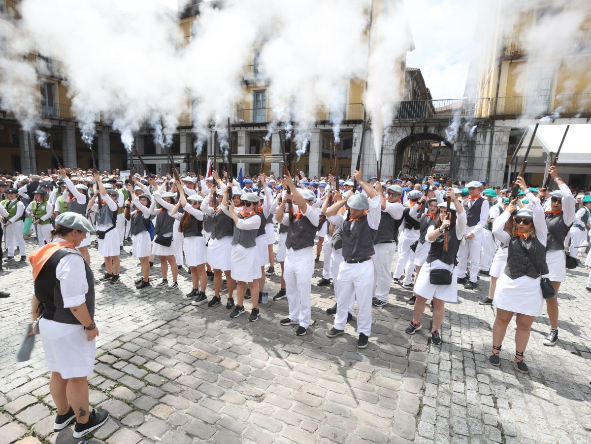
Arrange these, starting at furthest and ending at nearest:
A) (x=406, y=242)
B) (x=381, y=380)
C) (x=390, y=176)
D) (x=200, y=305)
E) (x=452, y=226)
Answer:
(x=390, y=176), (x=406, y=242), (x=200, y=305), (x=452, y=226), (x=381, y=380)

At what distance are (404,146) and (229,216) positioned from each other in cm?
2109

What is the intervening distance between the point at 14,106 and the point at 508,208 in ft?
93.4

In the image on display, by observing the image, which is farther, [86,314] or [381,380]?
[381,380]

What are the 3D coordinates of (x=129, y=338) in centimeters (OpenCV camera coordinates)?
(-255, 178, 508)

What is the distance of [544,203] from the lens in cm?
651

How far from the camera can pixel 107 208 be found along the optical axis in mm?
7292

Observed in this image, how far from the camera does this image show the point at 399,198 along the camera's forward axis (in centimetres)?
663

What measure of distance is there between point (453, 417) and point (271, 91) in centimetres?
2453

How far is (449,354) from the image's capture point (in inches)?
195

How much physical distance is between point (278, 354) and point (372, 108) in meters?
16.6

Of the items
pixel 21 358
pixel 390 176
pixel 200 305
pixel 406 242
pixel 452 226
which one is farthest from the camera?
pixel 390 176

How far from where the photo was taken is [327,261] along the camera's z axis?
26.1 feet

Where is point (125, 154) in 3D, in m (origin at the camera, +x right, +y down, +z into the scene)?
(-17.21, -6.81, 33.54)

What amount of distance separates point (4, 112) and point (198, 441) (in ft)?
91.0

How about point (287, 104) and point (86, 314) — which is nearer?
point (86, 314)

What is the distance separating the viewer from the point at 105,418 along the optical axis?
338 centimetres

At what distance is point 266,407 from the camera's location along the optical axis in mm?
3724

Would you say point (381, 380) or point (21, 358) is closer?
point (21, 358)

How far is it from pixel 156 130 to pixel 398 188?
26.2m

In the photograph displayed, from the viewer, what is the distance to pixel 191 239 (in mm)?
6603

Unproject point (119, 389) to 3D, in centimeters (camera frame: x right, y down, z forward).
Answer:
(-208, 198, 392)

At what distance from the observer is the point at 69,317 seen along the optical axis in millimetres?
2997
